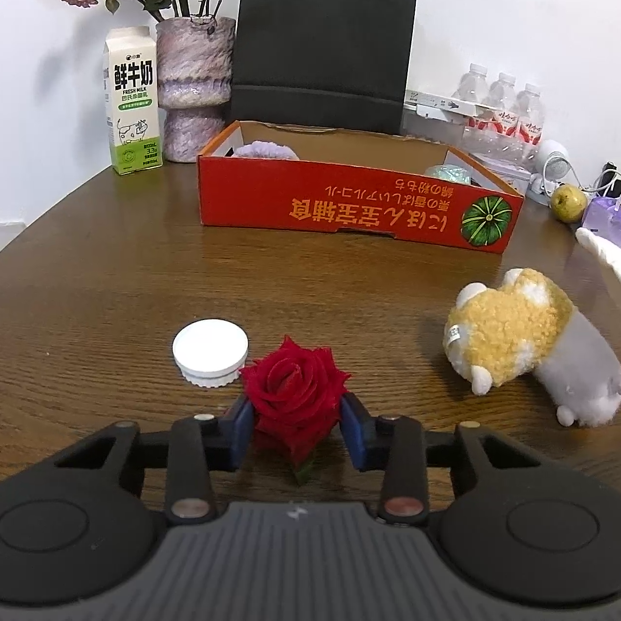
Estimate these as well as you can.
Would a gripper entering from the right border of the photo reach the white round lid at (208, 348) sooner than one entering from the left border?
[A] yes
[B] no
[B]
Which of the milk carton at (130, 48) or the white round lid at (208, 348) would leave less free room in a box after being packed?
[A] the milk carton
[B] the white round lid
[A]
